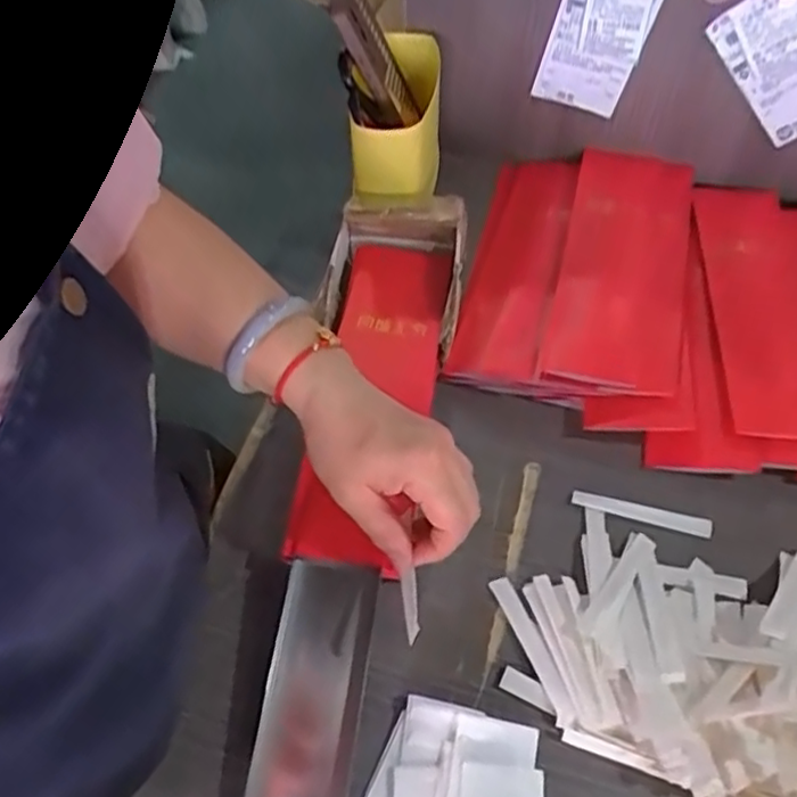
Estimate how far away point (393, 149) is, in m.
0.612
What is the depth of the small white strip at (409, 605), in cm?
39.3
